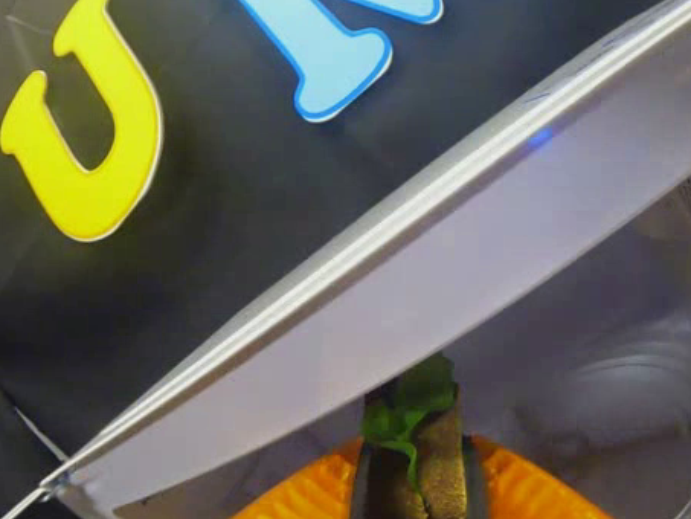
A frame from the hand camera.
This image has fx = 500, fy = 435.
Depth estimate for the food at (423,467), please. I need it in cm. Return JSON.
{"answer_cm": 12.2}
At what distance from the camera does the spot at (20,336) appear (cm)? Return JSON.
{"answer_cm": 69.5}
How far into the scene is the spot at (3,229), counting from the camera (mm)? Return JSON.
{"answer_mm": 639}
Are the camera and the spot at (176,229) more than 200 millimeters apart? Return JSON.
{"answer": true}
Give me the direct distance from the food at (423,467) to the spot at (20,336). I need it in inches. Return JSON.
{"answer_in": 31.8}
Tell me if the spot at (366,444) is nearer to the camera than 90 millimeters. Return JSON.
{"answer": false}
